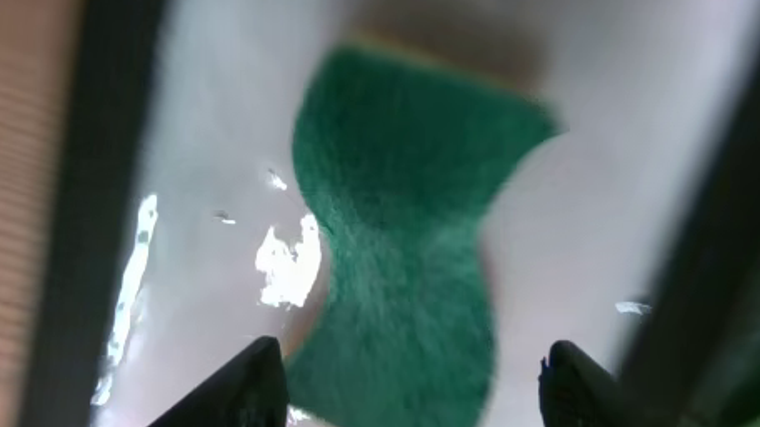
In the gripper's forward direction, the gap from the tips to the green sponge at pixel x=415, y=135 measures 0.06 m.
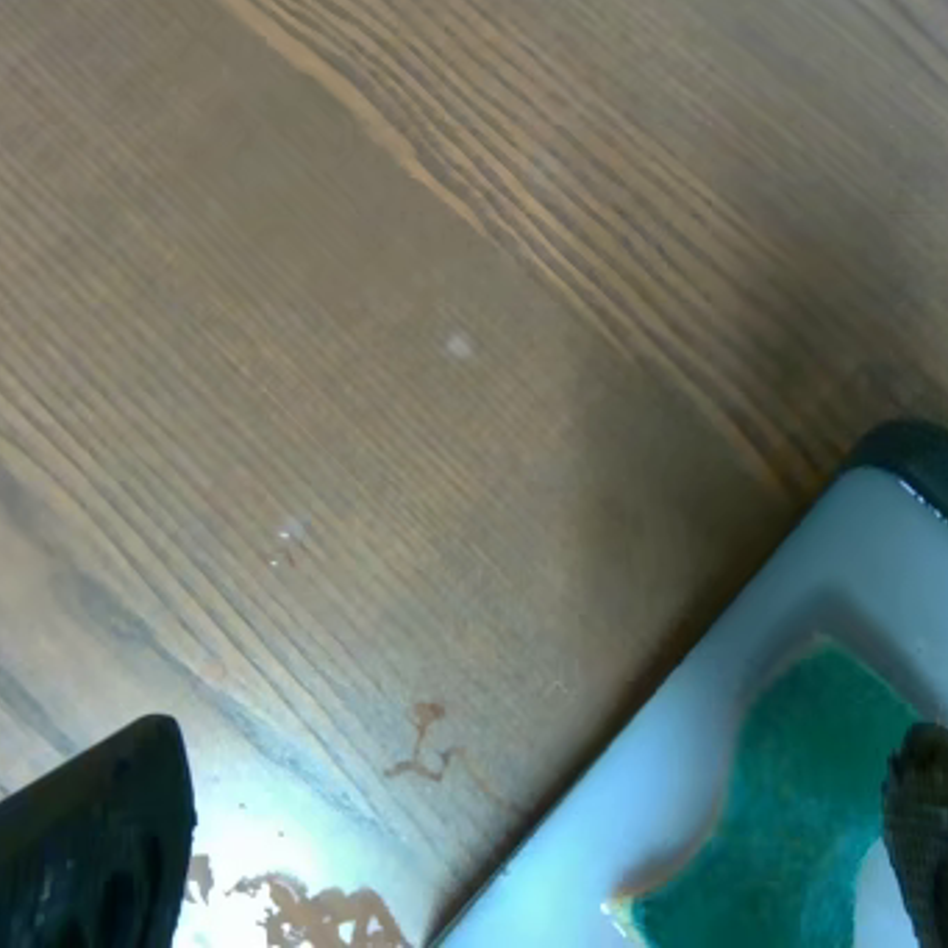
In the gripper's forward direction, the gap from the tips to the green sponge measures 0.13 m.
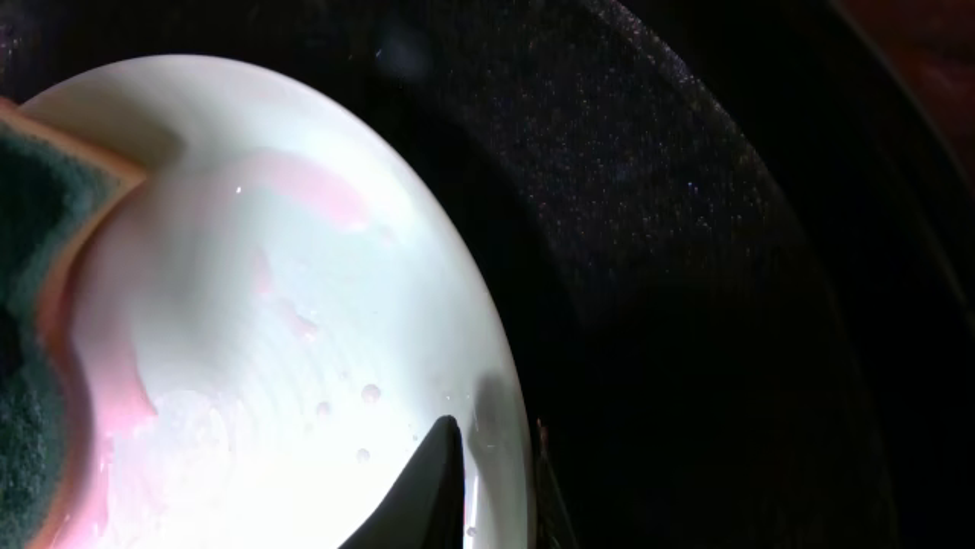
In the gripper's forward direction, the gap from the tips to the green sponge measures 0.04 m.
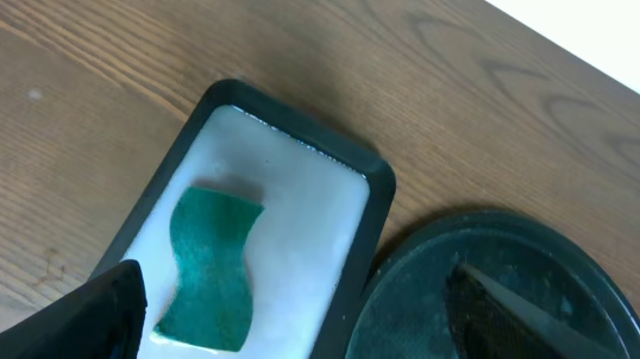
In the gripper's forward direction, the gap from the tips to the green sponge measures 0.13 m.
